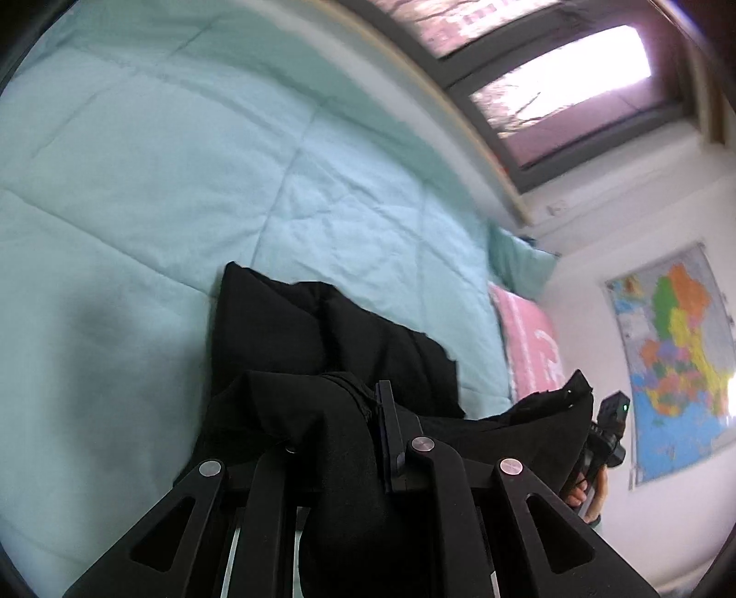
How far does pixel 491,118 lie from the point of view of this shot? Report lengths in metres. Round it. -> 0.75
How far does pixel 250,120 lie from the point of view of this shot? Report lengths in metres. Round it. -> 0.38
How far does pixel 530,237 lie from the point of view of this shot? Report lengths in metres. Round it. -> 1.11
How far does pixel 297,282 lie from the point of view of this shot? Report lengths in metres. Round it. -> 0.36
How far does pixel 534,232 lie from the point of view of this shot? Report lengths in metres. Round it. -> 1.10
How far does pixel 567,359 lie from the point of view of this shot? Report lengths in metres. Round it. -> 1.03
